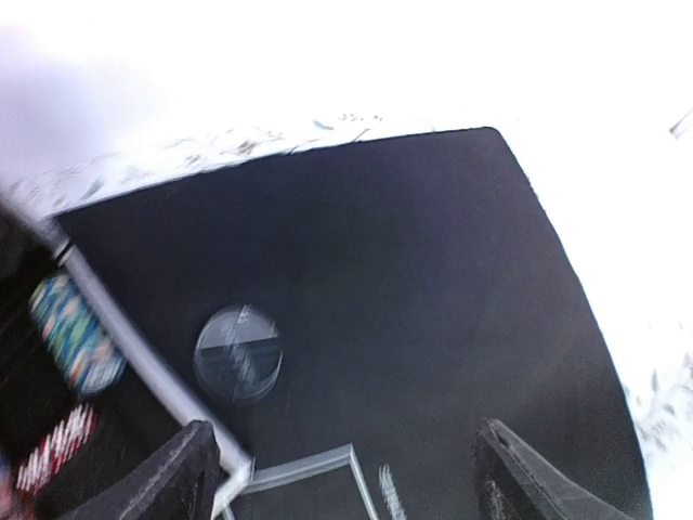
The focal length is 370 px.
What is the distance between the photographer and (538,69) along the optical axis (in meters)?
0.346

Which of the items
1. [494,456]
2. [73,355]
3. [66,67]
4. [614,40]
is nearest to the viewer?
[494,456]

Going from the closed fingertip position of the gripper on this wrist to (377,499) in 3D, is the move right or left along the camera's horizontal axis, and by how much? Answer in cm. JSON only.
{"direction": "right", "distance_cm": 2.3}

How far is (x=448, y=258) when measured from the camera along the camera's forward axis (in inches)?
11.77

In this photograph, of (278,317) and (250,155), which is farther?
(250,155)

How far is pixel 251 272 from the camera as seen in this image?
27.2 centimetres

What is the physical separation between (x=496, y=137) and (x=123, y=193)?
0.383 metres

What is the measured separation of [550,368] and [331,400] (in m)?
0.186

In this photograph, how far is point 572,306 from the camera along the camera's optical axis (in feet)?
0.975

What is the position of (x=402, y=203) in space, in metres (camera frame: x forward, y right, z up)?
(0.316, 0.051, 0.045)

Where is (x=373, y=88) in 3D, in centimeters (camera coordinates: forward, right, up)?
(33.5, 2.9, 16.3)

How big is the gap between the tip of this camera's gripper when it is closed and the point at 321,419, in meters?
0.154

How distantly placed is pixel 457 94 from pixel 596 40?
0.192 metres

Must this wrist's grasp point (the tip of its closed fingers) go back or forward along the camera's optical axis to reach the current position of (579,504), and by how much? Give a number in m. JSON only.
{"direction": "back", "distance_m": 0.045}

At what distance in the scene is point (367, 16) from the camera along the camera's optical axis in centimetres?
25.7

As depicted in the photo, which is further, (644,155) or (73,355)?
(644,155)

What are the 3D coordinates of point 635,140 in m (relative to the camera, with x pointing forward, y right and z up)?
(0.438, 0.461, 0.182)

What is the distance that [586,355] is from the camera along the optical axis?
0.278 m

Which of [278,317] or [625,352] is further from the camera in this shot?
[625,352]

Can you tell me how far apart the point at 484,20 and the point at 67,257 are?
0.402 m

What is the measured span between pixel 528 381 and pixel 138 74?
40.4 cm

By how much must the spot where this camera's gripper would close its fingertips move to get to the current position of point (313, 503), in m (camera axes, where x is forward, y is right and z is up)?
(0.116, -0.020, -0.115)

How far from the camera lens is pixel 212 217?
0.942 feet

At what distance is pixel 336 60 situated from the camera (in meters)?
0.293

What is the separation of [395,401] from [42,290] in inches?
10.41

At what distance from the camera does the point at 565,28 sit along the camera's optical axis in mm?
292

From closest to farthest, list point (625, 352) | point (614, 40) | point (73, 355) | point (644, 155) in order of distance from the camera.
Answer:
point (73, 355), point (625, 352), point (614, 40), point (644, 155)
